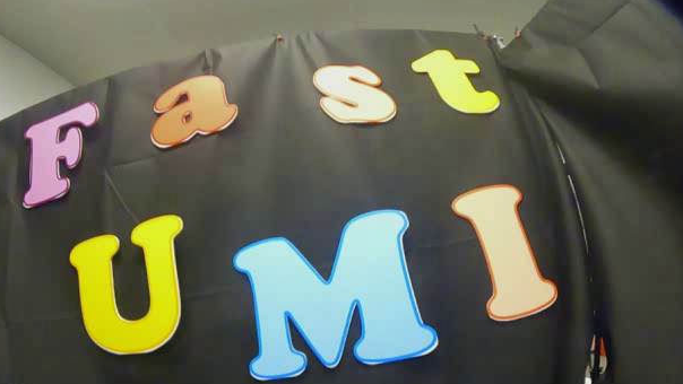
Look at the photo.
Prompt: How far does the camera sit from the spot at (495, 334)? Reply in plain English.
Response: About 58.8 centimeters from the camera.

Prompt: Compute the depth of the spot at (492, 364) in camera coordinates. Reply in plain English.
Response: Maybe 56.2 centimeters.

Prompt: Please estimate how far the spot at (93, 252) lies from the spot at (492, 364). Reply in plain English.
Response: About 85.6 centimeters.

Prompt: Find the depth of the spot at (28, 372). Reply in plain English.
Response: Looks like 46.0 centimeters.

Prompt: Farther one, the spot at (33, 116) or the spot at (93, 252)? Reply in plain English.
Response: The spot at (33, 116) is the more distant one.

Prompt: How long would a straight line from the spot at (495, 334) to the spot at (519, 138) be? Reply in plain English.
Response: approx 53.4 centimeters

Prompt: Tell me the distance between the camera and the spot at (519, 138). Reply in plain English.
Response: Looks like 83.4 centimeters.

